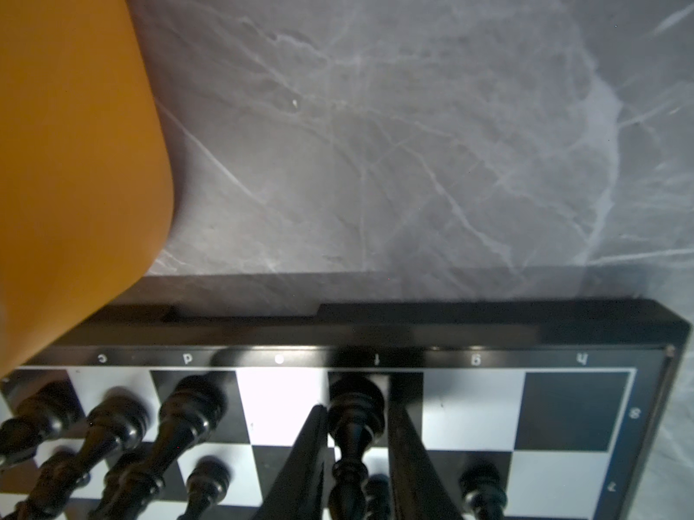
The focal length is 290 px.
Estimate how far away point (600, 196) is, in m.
0.091
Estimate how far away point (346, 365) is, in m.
0.096
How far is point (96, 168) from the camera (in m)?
0.061
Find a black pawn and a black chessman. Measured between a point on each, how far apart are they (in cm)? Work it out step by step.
Black pawn: pixel (207, 482), depth ≈ 11.1 cm
Black chessman: pixel (357, 401), depth ≈ 9.5 cm
Difference across the image ≈ 6.8 cm
Depth difference = 11.1 - 9.5 = 1.6 cm
Straight-line distance = √(difference across the image² + depth difference²) = √(6.8² + 1.6²) = 7.0 cm
